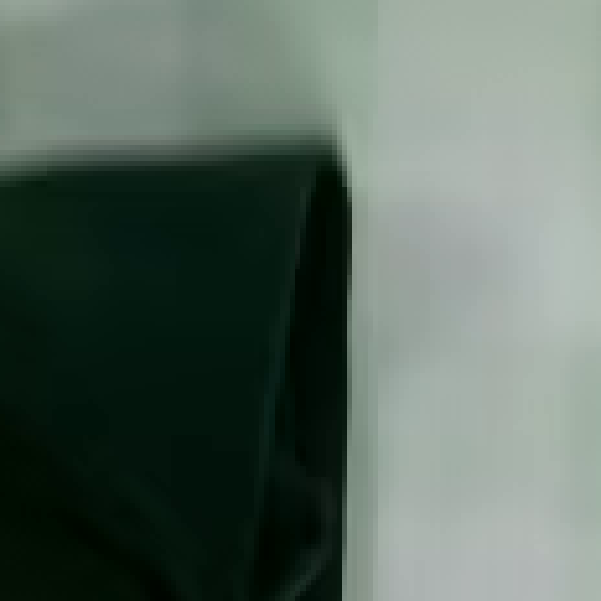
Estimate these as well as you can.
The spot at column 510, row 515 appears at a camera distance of 0.244 m.
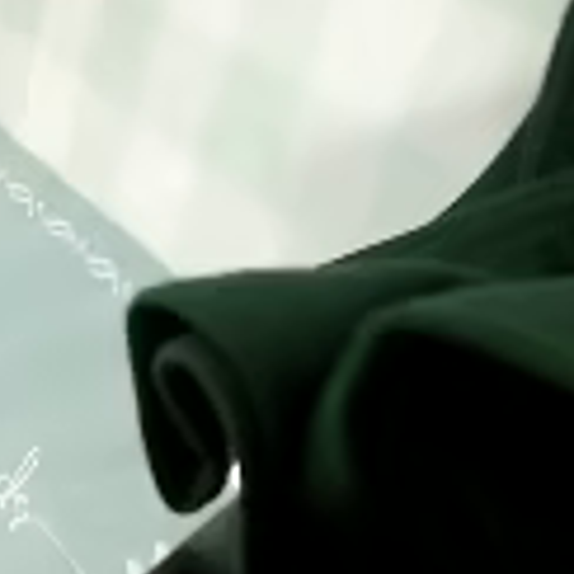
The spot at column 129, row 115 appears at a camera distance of 0.387 m.
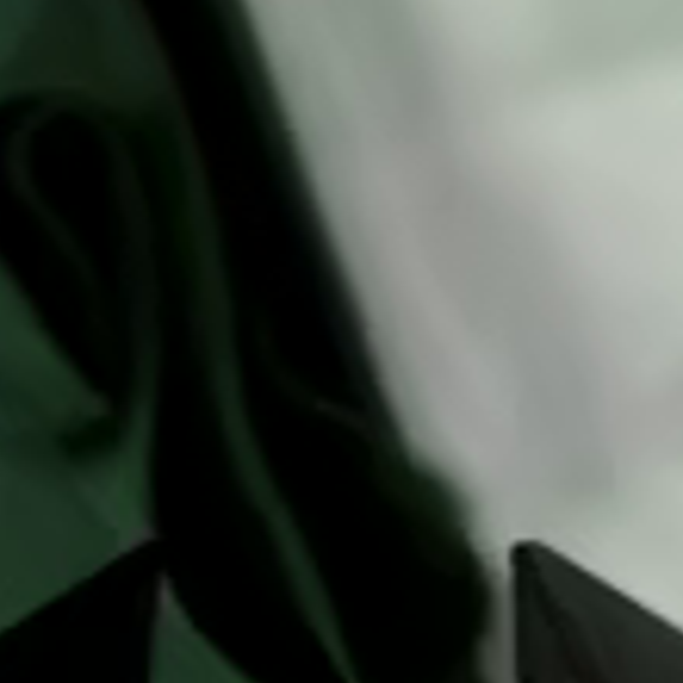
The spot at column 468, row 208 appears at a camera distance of 0.171 m.
